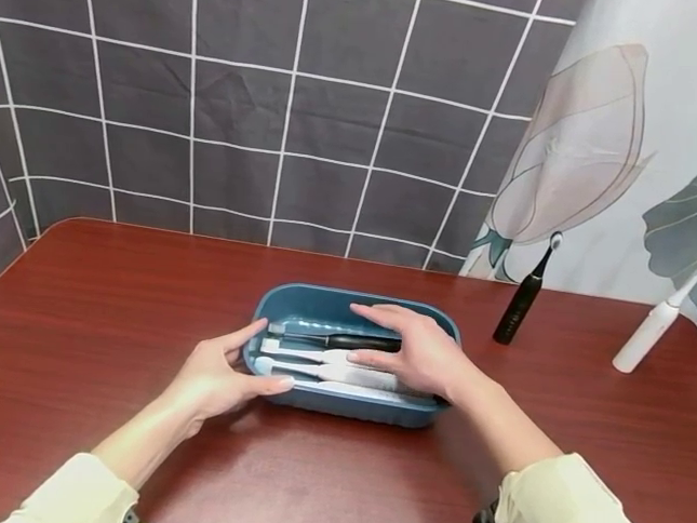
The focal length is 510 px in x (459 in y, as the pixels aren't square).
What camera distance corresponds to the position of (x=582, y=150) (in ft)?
2.096

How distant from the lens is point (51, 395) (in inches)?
21.40

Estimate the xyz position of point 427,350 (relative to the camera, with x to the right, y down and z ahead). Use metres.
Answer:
(0.080, 0.099, 0.535)

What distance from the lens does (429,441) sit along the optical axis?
1.926 feet

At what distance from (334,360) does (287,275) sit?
182mm

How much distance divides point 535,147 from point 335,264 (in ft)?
1.133

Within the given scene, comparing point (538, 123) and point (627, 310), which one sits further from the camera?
point (627, 310)

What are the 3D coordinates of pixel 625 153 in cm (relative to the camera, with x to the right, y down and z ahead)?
(35.2, -15.4, 65.0)

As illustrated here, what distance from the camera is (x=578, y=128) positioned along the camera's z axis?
0.620 m

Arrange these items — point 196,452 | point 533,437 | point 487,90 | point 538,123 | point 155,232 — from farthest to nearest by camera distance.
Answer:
point 155,232, point 538,123, point 487,90, point 196,452, point 533,437

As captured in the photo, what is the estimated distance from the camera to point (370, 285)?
0.789 meters

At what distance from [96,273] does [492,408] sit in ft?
1.683

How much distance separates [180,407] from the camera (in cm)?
44.5

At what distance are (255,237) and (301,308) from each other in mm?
185

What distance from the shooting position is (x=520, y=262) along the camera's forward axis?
2.515 feet

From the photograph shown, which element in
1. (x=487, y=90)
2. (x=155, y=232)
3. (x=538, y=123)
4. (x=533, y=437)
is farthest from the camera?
(x=155, y=232)

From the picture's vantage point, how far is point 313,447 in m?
0.557

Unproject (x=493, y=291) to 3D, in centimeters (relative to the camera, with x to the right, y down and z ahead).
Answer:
(22.2, 4.9, 80.4)

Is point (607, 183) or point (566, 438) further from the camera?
point (607, 183)

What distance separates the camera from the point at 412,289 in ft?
2.614

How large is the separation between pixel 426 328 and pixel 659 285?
1.474 ft

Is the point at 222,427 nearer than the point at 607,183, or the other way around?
the point at 222,427

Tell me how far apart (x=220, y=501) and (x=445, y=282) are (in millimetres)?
465
